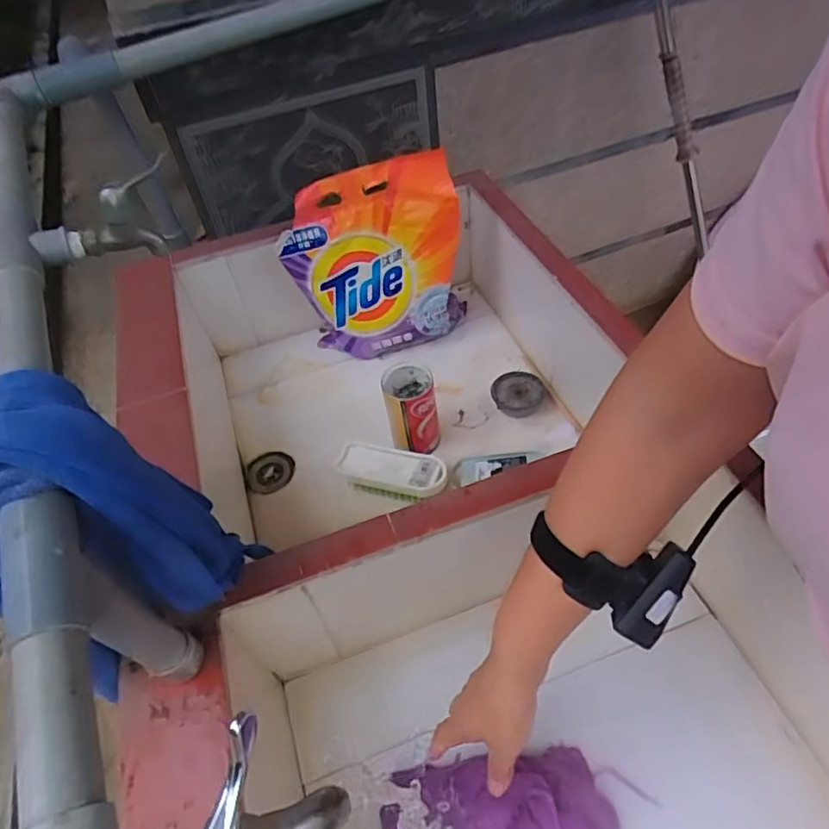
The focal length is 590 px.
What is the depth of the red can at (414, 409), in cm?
77.7
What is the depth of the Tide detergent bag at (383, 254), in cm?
86.1
